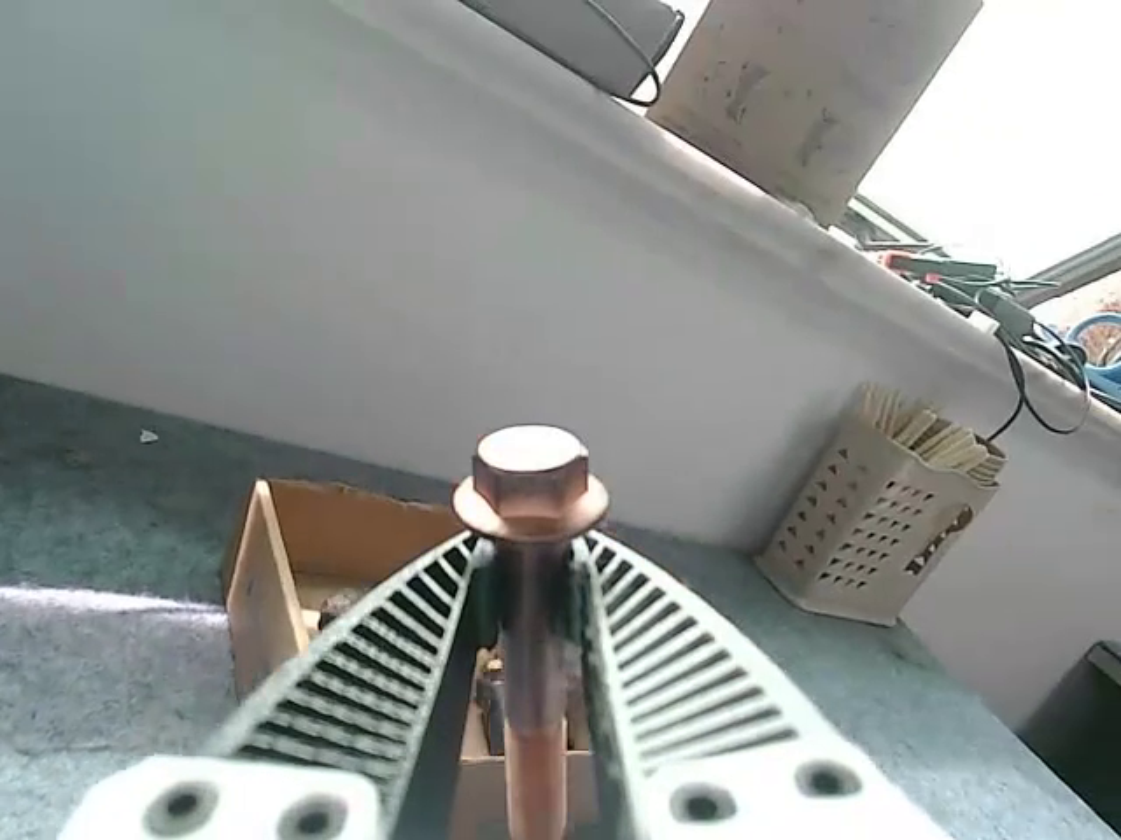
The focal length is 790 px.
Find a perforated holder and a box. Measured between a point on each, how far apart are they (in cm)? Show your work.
Perforated holder: pixel (873, 520), depth: about 64.3 cm
Box: pixel (312, 541), depth: about 37.3 cm
Difference in the image plane: about 37.1 cm
Depth difference = 64.3 - 37.3 = 27.0 cm
Straight-line distance = sqrt(difference in the image plane^2 + depth difference^2) = sqrt(37.1^2 + 27.0^2) = 45.9 cm
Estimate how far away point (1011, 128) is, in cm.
123.2
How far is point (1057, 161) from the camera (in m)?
1.280
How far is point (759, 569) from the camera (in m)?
0.690
